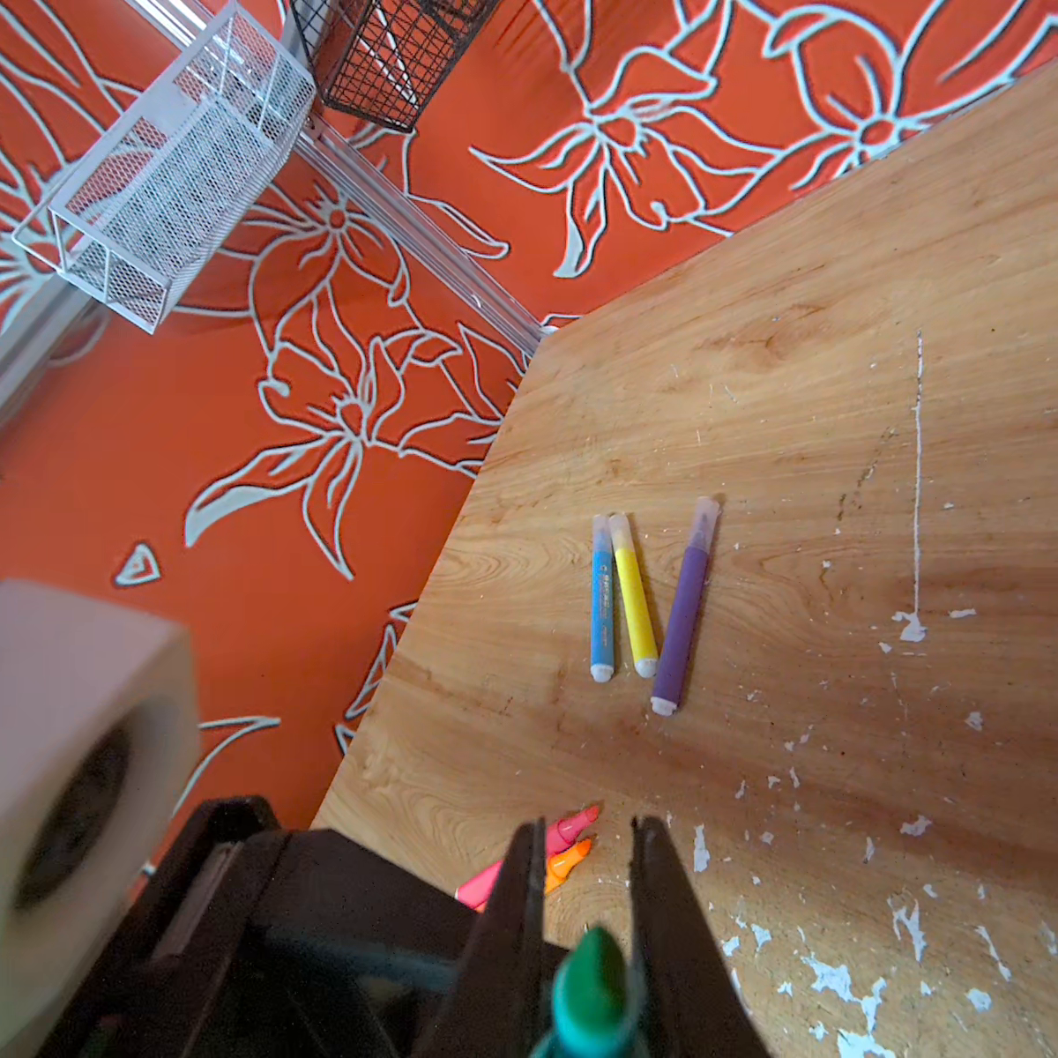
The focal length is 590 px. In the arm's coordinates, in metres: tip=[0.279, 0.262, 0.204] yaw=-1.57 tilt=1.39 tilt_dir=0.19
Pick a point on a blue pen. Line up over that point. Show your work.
Blue pen: pixel (602, 596)
Going straight down, the gripper lands at: (584, 850)
Error right in the image: about -0.155 m (measured parallel to the ground, though from here the point appears right of the landing spot)
Error up in the image: about 0.242 m
Image right, in the arm's axes = (cos(yaw), sin(yaw)) = (cos(-1.57), sin(-1.57)) = (0.001, -1.000)
Image up, in the arm's axes = (-sin(yaw), cos(yaw)) = (1.000, 0.001)
Move = error right * image right + error up * image up = -0.155 * (0.001, -1.000) + 0.242 * (1.000, 0.001) = (0.242, 0.155) m
Goal = tip + move = (0.279, 0.262) + (0.242, 0.155) = (0.521, 0.417) m
Distance to move = sqrt(0.242^2 + 0.155^2) = 0.287 m
Already lined up (within 0.02 m)? 0.287 >= 0.02, so no
